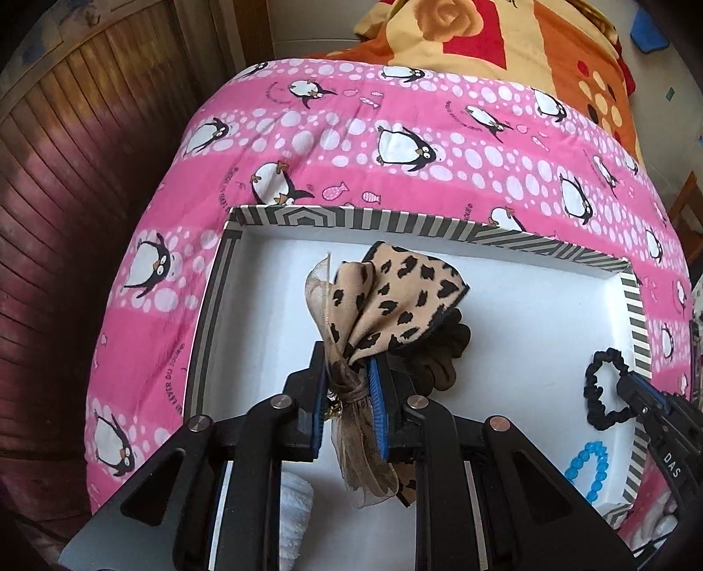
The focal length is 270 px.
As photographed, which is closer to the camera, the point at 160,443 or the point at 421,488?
the point at 421,488

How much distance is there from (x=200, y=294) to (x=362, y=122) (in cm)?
19.7

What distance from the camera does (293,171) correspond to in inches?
7.65

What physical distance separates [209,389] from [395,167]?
7.96 inches

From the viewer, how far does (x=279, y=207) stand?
145mm

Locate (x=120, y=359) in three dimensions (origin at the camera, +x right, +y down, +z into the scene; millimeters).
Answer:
(-159, 50, 135)

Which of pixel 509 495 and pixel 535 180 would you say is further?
pixel 535 180

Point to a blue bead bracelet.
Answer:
(589, 470)

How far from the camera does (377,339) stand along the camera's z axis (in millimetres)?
105

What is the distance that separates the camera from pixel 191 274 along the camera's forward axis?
0.159 metres

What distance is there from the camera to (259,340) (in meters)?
0.150

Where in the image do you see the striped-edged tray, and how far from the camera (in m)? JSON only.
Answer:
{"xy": [352, 218], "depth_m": 0.150}

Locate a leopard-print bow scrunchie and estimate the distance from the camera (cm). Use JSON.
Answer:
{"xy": [396, 303], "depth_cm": 10.6}

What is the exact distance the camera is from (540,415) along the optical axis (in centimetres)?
13.2

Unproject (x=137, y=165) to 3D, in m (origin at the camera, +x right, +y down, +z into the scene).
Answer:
(-0.294, -0.171, 0.265)

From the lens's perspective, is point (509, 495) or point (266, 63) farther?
point (266, 63)

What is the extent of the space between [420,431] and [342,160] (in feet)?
0.646

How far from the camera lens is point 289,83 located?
0.754 feet

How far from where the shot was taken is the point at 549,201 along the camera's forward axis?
0.195 m

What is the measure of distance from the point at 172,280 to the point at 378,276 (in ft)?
0.450

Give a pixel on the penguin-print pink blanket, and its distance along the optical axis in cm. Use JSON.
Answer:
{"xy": [396, 145], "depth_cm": 20.6}
